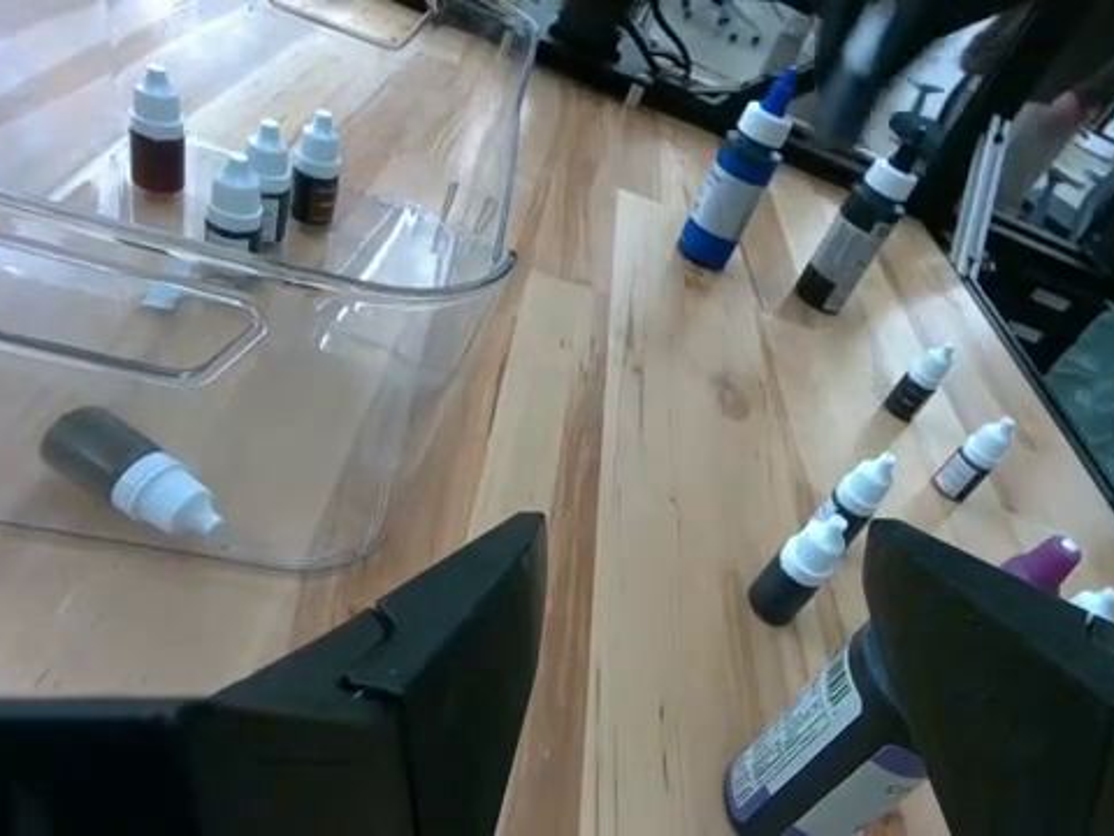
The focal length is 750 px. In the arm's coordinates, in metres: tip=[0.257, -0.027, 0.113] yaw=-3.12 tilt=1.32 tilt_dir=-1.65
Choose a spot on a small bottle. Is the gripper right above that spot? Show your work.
Small bottle: pixel (98, 451)
Spot straight below the gripper: below the picture
Offset right in the picture ≈ -0.127 m
Offset up in the picture ≈ 0.072 m
Picture right, in the arm's axes = (cos(yaw), sin(yaw)) = (cos(-3.12), sin(-3.12)) = (-1.000, -0.022)
Picture up, in the arm's axes = (-sin(yaw), cos(yaw)) = (0.022, -1.000)
Move = offset right × picture right + offset up × picture up = -0.127 × (-1.000, -0.022) + 0.072 × (0.022, -1.000) = (0.129, -0.069) m
New position = tip + move = (0.257, -0.027) + (0.129, -0.069) = (0.386, -0.096) m
Length of the move = √(0.129² + (-0.069)²) = 0.146 m
Lined up (within 0.02 m)? 0.146 ≥ 0.02, so no
